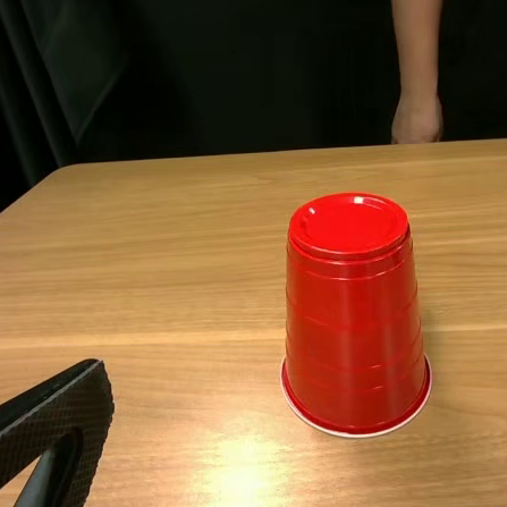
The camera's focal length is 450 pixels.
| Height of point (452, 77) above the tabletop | 0.072 m |
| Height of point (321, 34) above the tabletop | 0.137 m |
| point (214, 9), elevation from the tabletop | 0.178 m |
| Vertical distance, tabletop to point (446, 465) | 0.000 m |
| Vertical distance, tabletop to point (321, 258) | 0.107 m |
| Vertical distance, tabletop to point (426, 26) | 0.141 m |
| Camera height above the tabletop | 0.230 m |
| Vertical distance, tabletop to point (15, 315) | 0.000 m |
